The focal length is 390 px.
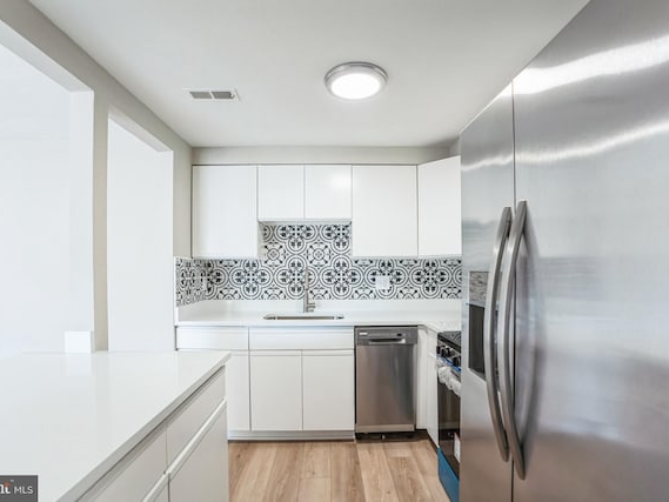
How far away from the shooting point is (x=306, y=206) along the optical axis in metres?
3.10

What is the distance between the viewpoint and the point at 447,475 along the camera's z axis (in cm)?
206

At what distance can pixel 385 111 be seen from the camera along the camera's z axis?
95.0 inches

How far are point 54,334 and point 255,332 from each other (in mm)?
1796

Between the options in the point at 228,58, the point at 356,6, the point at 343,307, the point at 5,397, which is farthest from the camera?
the point at 343,307

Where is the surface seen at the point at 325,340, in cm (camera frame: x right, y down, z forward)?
(-7, 65, 281)

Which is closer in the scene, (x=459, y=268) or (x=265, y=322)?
(x=265, y=322)

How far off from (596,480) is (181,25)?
6.18ft

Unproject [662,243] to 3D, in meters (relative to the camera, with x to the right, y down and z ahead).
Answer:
(0.49, -0.01, 0.58)

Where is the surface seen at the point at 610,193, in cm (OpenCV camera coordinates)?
(49, -10, 68)

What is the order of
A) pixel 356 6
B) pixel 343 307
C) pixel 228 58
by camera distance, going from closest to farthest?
pixel 356 6 → pixel 228 58 → pixel 343 307

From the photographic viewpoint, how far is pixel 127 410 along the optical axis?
106 cm

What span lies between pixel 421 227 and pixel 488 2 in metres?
1.83

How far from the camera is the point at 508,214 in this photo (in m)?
1.01

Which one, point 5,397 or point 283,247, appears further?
point 283,247

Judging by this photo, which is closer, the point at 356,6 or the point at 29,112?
the point at 356,6

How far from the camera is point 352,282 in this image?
3409mm

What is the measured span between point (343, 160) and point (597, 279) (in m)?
2.58

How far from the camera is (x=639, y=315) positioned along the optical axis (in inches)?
24.4

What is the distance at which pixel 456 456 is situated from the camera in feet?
6.19

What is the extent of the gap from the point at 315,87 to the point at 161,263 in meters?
1.65

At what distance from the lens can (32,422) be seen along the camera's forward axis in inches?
38.5

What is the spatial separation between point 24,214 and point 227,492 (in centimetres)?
290
